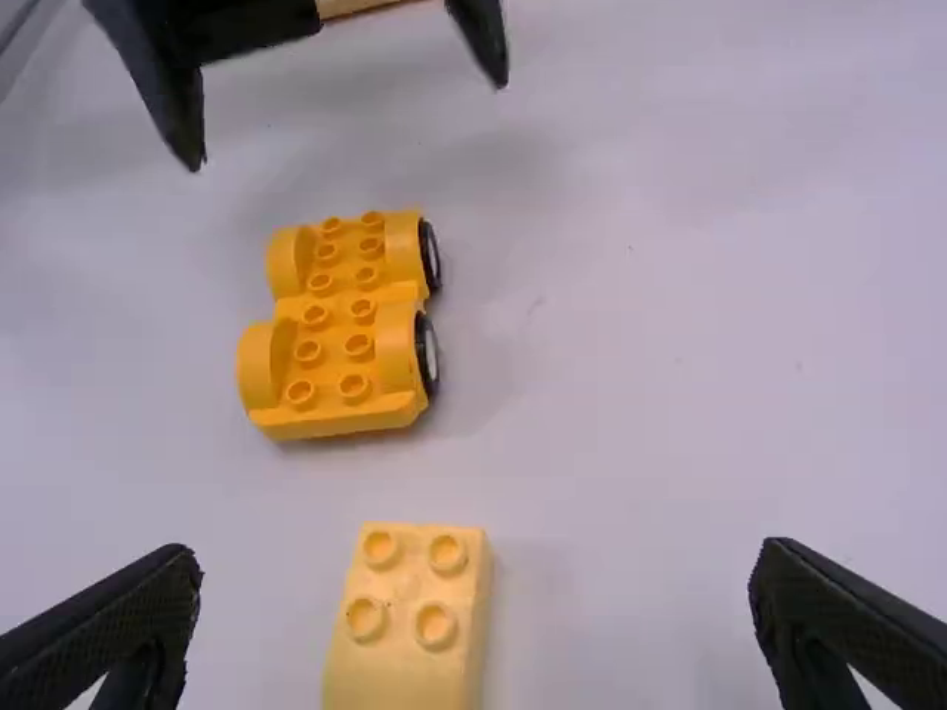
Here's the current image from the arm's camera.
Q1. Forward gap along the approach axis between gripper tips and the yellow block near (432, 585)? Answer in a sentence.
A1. Measured along the approach axis, the fingertips are short of the yellow block near (432, 585) by 0.03 meters.

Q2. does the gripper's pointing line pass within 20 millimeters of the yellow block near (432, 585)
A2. no

